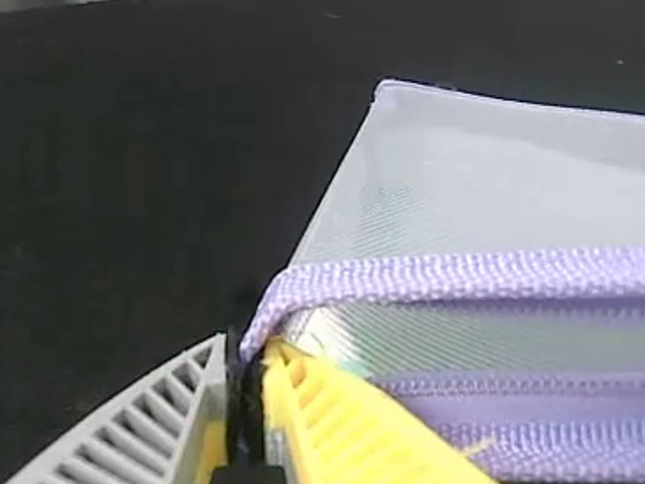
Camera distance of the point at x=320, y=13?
Approximately 386 mm.
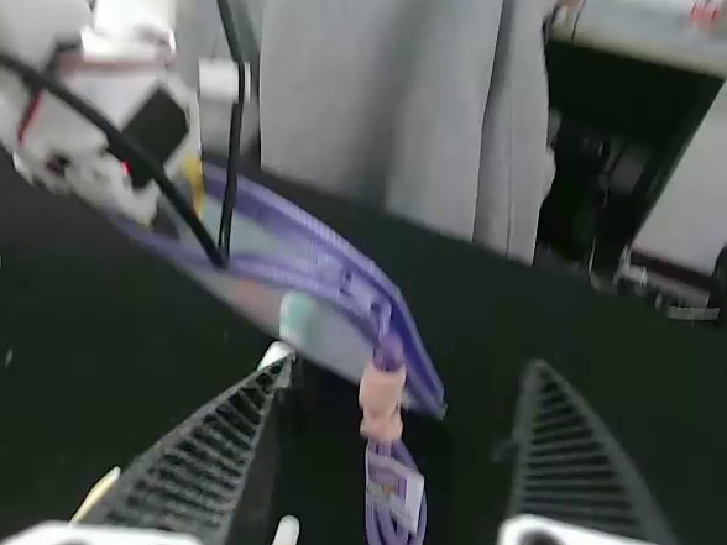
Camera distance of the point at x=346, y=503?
Approximately 312 mm.
